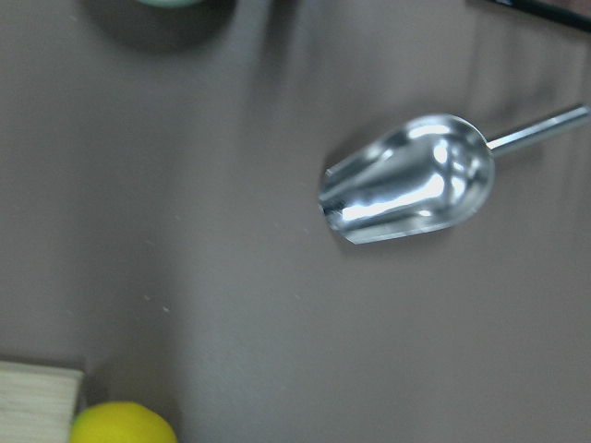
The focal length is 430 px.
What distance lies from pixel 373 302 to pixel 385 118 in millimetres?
172

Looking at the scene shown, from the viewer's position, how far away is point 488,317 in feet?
1.381

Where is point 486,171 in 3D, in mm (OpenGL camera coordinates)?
(161, 42, -362)

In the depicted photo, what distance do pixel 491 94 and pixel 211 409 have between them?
39.4 cm

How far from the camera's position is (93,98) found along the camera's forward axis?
36.0 centimetres

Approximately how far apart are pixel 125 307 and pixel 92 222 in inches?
3.11

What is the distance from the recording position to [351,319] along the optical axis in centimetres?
40.2

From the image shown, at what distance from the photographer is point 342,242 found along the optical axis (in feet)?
1.301

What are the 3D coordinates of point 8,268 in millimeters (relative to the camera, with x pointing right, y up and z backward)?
(-243, -41, -359)

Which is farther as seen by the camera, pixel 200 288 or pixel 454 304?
pixel 454 304

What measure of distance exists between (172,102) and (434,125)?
0.741 feet

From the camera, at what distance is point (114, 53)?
361 millimetres

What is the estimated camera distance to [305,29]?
0.381m

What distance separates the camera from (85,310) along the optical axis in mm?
370

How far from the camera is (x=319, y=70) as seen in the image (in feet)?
1.260

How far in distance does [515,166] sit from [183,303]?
1.117 ft

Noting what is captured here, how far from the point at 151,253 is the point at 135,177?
0.221 feet

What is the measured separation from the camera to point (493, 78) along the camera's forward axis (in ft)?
1.334

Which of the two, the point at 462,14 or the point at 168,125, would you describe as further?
the point at 462,14

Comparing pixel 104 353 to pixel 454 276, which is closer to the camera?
pixel 104 353

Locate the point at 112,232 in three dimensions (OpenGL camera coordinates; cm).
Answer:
(-15.9, -1.0, -36.9)
